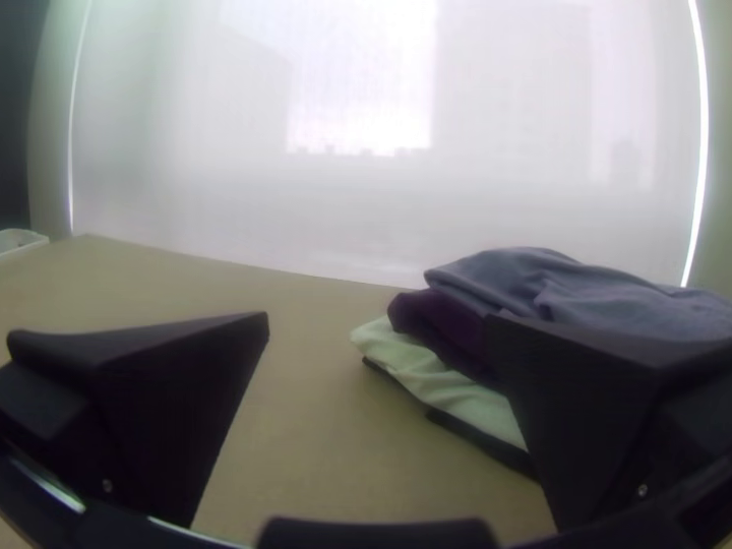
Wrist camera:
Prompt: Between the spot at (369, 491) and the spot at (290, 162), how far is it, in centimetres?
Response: 62.7 centimetres

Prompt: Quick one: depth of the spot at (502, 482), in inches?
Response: Looks like 8.0 inches.

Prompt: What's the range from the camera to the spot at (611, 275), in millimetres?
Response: It's 243 millimetres away.

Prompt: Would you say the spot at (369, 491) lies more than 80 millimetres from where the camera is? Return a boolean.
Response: True

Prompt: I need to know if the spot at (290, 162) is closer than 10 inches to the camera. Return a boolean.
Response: False

